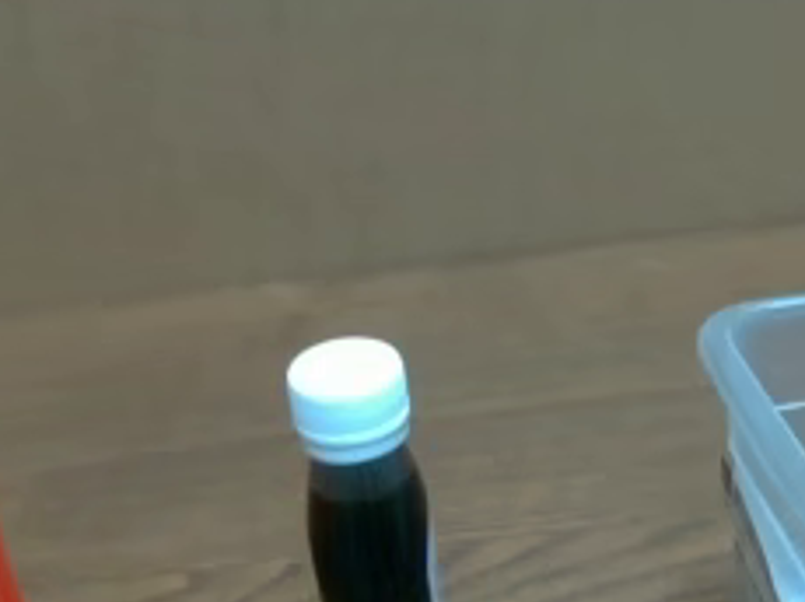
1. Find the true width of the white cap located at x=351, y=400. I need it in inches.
1 inch
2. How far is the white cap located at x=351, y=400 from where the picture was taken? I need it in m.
0.27 metres
